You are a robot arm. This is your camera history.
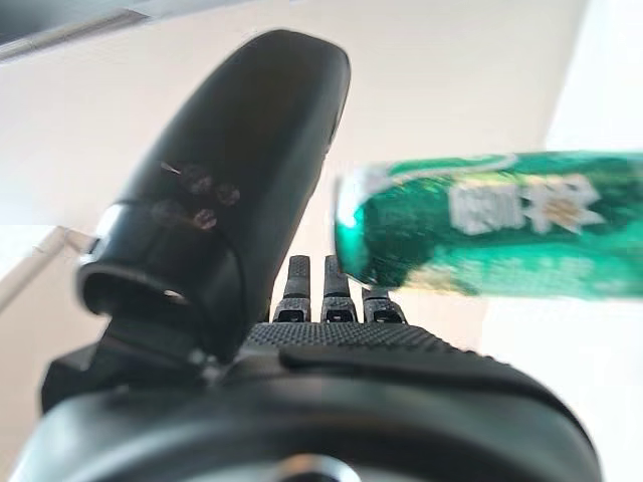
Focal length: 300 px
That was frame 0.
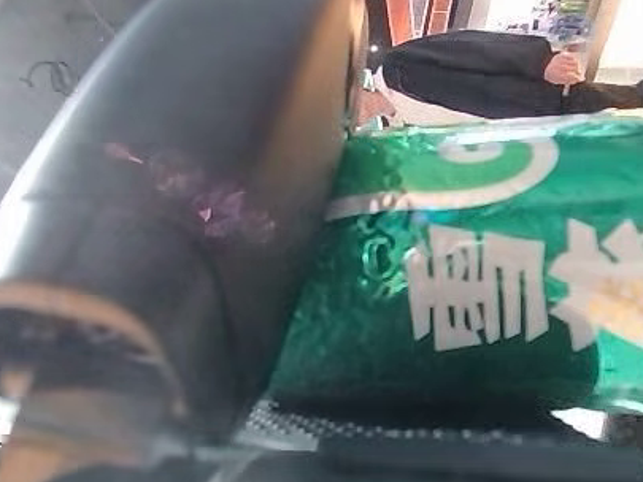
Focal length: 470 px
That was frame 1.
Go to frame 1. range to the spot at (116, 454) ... 5.1 cm
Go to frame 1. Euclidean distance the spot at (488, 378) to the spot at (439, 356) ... 0.9 cm
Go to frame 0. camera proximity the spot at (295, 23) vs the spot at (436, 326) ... the spot at (295, 23)
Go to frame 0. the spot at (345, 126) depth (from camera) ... 31.1 cm
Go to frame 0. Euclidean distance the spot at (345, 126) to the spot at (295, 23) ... 10.1 cm
